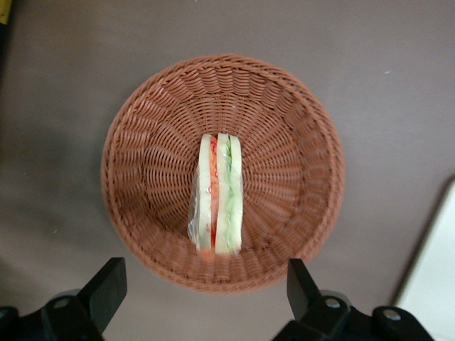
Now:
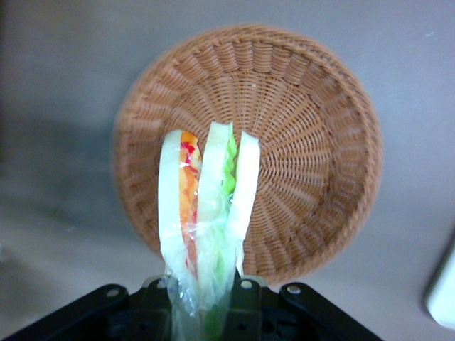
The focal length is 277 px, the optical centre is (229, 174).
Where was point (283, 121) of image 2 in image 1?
[258, 139]
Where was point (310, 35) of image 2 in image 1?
[285, 66]
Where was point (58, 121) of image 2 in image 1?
[53, 129]
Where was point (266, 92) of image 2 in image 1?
[244, 113]
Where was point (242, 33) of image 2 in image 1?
[222, 59]
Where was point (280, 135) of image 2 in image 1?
[255, 152]
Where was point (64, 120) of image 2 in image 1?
[58, 128]
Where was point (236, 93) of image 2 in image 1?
[217, 112]
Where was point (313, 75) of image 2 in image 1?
[286, 100]
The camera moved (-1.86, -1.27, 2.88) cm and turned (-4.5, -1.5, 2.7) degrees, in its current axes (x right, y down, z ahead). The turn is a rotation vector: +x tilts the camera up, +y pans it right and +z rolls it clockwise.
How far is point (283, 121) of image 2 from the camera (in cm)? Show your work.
In image 1: (258, 139)
Lens distortion: small
Corrected for the turn = (258, 139) rotated by (4.5, 1.5, -2.7) degrees = (264, 115)
Disparity in x = 264 - 283 = -19 px
Pixels from centre = 264 - 229 = 35 px
Depth = (focal length · move right - pixels from centre · move ahead) / disparity = (277 · (-1.86) - 35 · 2.88) / (-19) = (-515.22 - 100.8) / (-19) = -616.02 / (-19) = 32.4 cm
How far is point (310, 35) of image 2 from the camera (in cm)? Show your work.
In image 1: (285, 66)
Lens distortion: small
Corrected for the turn = (285, 66) rotated by (4.5, 1.5, -2.7) degrees = (289, 37)
Disparity in x = 289 - 310 = -21 px
Pixels from centre = 289 - 229 = 60 px
Depth = (focal length · move right - pixels from centre · move ahead) / disparity = (277 · (-1.86) - 60 · 2.88) / (-21) = (-515.22 - 172.8) / (-21) = -688.02 / (-21) = 32.8 cm
